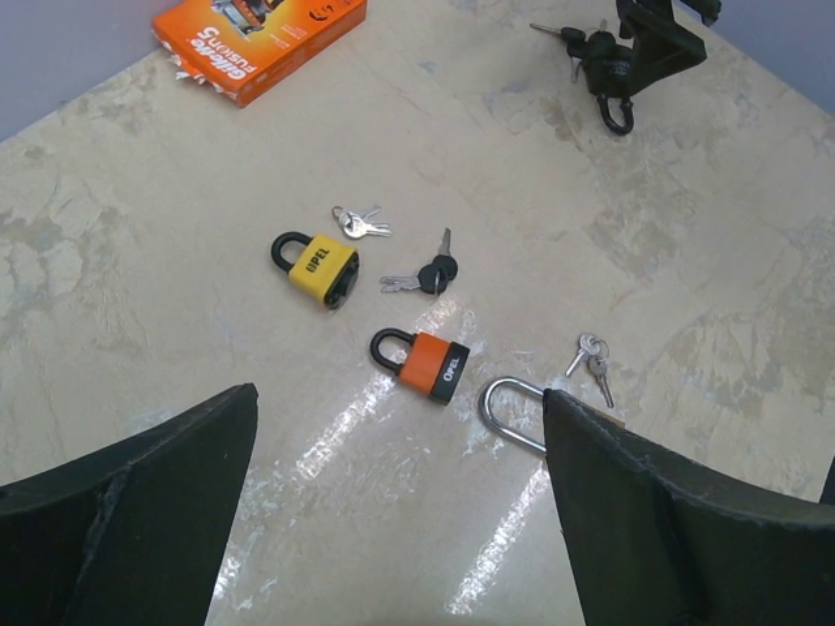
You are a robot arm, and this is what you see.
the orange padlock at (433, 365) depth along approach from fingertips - 0.143m
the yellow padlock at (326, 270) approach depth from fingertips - 0.199m
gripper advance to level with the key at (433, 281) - 0.214m
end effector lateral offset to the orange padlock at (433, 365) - right 0.015m
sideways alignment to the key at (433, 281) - right 0.016m
